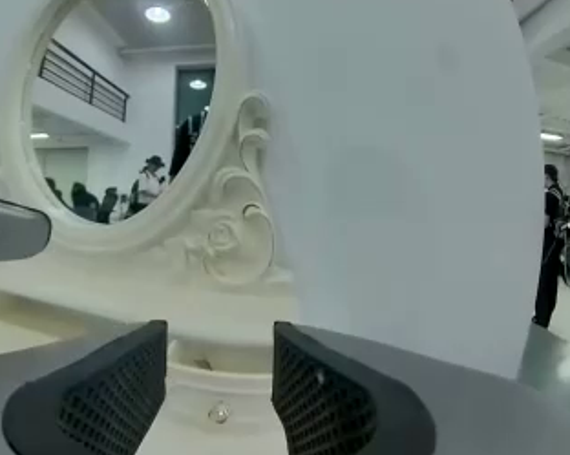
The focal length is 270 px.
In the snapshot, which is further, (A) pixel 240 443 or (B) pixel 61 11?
(B) pixel 61 11

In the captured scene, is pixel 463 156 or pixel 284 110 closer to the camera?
pixel 284 110

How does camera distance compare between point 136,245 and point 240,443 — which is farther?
point 136,245

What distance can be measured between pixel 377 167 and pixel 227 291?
30.8 centimetres

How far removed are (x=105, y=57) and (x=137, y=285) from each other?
1.492 ft

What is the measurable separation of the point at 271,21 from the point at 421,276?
0.50 m

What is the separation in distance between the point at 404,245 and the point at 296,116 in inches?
10.78

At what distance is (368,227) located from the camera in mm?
453

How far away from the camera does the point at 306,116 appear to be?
0.42 meters

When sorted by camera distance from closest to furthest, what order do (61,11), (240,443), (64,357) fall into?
(64,357), (240,443), (61,11)

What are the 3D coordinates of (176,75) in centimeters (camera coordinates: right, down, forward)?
(-18.5, -27.3, 42.1)

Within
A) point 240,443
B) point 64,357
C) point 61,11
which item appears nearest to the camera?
point 64,357

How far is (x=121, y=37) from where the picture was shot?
40.0 centimetres

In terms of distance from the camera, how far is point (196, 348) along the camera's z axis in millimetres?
319

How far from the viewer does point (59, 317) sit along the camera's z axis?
0.39 metres

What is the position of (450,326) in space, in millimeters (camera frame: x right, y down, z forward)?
(308, 182, 493)

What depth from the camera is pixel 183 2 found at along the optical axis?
1.302 ft

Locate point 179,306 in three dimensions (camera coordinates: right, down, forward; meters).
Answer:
(-0.142, 0.114, 0.365)

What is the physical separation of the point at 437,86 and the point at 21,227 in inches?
23.21

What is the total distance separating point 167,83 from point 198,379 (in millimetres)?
464

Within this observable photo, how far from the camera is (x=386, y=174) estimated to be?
0.45m

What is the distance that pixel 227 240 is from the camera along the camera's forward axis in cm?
40.4

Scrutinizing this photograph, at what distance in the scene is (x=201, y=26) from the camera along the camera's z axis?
1.338 feet
